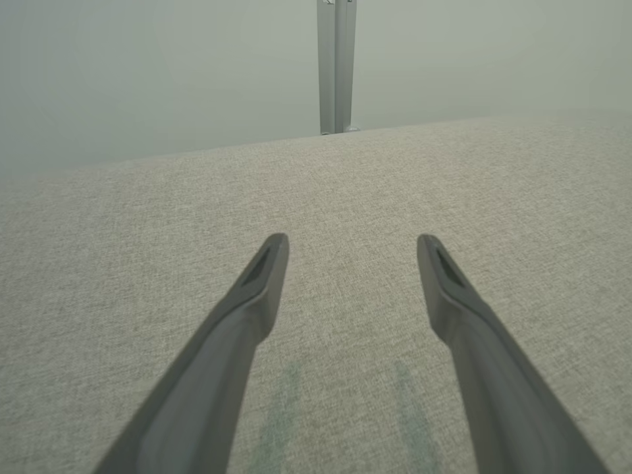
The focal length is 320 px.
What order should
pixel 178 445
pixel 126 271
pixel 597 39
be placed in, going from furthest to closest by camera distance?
pixel 597 39, pixel 126 271, pixel 178 445

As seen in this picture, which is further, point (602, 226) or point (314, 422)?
point (602, 226)

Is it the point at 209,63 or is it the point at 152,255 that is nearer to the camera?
the point at 152,255

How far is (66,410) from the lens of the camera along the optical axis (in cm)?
13.0

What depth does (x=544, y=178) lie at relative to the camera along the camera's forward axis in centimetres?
25.9

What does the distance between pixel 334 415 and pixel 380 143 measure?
254 mm

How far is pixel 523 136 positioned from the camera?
1.064 ft

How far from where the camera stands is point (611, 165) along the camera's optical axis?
0.278 metres

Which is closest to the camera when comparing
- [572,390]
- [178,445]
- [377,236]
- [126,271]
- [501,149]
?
[178,445]

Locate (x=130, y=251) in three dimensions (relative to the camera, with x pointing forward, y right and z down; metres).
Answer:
(0.191, -0.106, 0.008)

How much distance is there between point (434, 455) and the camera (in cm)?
11.6

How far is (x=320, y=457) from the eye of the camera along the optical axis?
12.1 centimetres

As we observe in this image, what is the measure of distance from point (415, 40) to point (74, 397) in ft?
2.181

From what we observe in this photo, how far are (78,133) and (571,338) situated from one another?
62.8 centimetres

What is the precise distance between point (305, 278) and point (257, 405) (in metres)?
0.069

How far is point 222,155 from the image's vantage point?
0.936ft

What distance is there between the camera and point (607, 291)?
0.544ft

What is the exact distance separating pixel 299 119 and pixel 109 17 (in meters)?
0.300

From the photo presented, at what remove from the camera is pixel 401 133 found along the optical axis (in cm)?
33.1

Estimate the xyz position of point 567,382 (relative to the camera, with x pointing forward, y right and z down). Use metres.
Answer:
(0.131, 0.111, 0.065)

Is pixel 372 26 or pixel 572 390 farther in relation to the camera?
pixel 372 26

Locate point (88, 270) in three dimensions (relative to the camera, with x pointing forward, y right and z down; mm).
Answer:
(180, -122, 18)

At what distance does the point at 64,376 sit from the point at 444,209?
23.3cm
